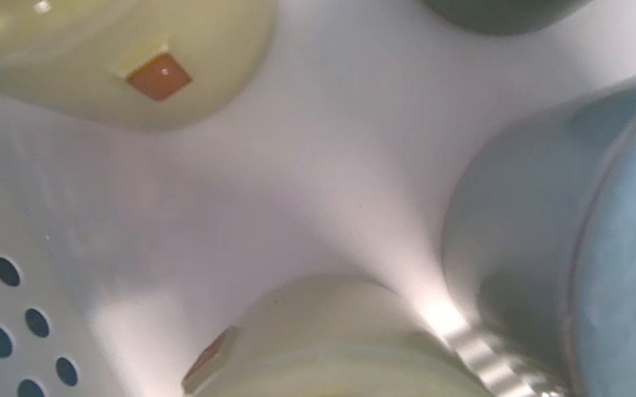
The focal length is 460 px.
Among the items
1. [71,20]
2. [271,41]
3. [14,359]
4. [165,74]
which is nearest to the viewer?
[71,20]

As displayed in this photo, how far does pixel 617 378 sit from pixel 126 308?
13.3 centimetres

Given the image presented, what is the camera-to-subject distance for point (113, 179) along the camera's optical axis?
14.4 centimetres

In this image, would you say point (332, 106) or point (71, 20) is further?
point (332, 106)

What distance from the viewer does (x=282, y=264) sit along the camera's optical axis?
14.6 centimetres

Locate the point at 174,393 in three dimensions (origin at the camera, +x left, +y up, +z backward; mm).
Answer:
(46, -60, -147)

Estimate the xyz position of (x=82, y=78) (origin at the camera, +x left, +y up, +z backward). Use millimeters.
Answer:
(37, 17, -78)

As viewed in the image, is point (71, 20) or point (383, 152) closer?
point (71, 20)

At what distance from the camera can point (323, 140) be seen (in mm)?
144

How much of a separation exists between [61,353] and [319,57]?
109mm

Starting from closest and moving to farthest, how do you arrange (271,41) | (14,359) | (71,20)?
(71,20) < (14,359) < (271,41)

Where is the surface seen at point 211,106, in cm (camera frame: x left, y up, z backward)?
(2.8, 2.2, -13.0)

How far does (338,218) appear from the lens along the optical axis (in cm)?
14.5

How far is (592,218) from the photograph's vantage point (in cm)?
6.3

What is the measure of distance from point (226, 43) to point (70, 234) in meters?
0.081

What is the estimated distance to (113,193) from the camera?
145 millimetres

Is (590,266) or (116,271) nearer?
(590,266)

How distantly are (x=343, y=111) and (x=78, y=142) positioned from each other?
0.079 metres

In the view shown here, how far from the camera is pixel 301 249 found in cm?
14.5

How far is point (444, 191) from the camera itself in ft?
0.475

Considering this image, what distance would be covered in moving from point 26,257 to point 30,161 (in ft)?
0.087

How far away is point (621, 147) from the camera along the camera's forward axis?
0.210 feet

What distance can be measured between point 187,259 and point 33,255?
0.142 ft
